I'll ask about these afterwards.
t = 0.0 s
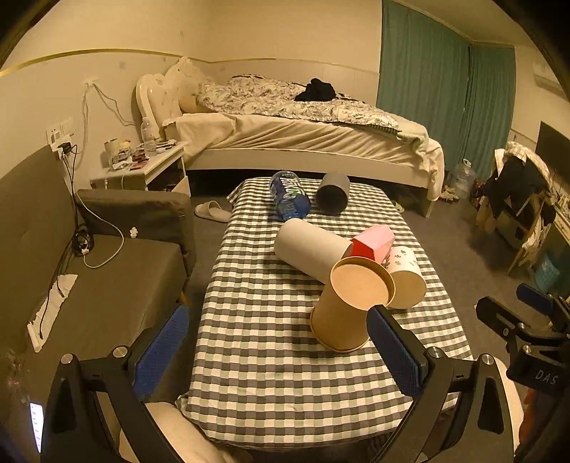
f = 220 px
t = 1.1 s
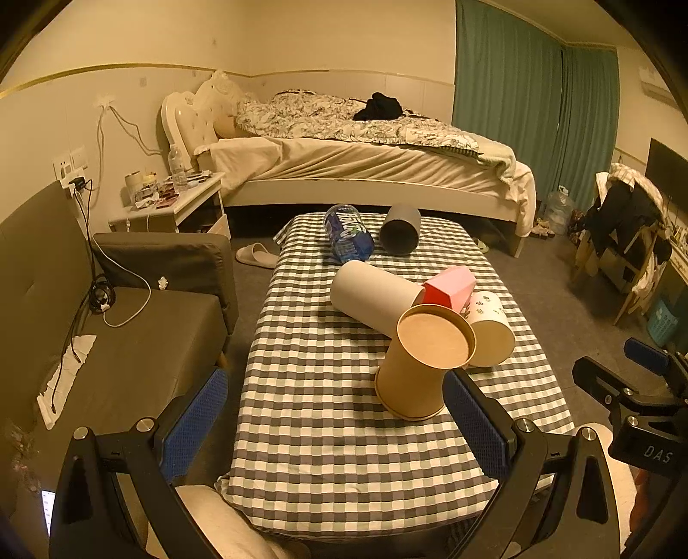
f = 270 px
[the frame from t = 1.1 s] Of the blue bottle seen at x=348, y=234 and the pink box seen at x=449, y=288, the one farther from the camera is the blue bottle.
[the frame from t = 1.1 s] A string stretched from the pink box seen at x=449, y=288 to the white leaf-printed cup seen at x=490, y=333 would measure 3.0 in.
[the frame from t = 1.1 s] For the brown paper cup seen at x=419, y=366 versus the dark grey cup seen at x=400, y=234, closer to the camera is the brown paper cup.
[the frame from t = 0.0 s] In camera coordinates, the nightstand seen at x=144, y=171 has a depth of 30.4 in.
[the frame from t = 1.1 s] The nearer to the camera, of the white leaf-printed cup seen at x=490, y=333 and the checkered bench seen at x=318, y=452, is the checkered bench.
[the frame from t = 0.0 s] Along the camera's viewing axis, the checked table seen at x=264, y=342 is 9.5 in out.
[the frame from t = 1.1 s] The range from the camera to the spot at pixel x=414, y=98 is 79.5 in.
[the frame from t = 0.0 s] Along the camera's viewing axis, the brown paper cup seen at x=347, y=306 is 7.5 in out.
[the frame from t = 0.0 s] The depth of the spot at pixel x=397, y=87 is 77.1 in.
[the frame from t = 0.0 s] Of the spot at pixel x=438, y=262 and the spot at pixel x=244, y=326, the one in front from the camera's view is the spot at pixel x=244, y=326.
